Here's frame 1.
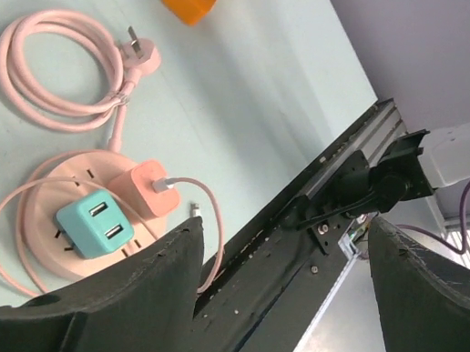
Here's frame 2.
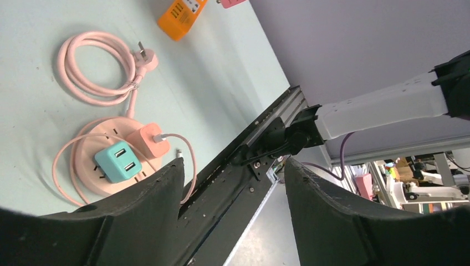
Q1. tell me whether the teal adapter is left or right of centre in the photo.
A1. left

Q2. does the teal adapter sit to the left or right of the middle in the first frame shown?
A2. left

